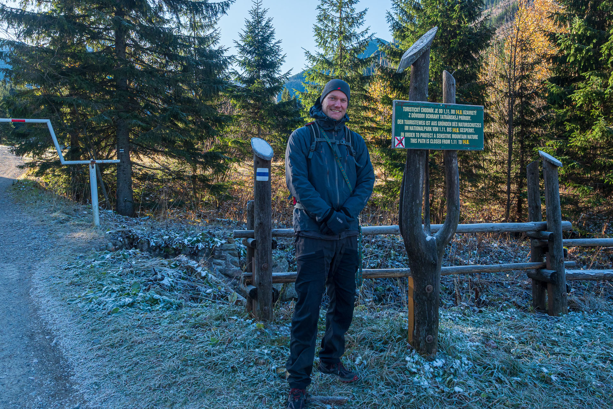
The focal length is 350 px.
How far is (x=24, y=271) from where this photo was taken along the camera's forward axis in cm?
557

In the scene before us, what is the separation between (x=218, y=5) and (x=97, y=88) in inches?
183

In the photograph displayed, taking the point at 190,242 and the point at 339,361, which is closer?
the point at 339,361

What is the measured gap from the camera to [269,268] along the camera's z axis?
4.29 meters

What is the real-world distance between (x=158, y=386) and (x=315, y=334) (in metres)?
1.43

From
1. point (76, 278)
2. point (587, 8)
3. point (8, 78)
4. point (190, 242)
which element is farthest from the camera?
point (587, 8)

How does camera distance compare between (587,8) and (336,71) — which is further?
(336,71)

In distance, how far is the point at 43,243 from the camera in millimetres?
6840

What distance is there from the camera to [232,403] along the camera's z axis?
2854mm

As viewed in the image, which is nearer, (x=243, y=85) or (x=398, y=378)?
(x=398, y=378)

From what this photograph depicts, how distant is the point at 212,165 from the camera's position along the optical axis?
1154 cm

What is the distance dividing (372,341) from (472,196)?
11.8m

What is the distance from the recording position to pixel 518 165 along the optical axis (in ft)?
43.7

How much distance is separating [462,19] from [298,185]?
41.4 ft

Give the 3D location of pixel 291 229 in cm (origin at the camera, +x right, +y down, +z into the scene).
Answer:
(-19, 31, 446)

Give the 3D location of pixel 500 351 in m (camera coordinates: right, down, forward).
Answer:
(2.06, 1.55, 3.72)

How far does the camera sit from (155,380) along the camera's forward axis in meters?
3.06

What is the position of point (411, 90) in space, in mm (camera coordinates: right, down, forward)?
(1029, -1120, 3441)

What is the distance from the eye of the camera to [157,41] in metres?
10.5

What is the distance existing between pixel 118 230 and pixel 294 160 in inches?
243

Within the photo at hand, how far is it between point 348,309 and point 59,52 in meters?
10.8

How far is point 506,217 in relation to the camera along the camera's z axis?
13.2 m

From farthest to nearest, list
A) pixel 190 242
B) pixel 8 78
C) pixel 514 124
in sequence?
pixel 514 124 → pixel 8 78 → pixel 190 242
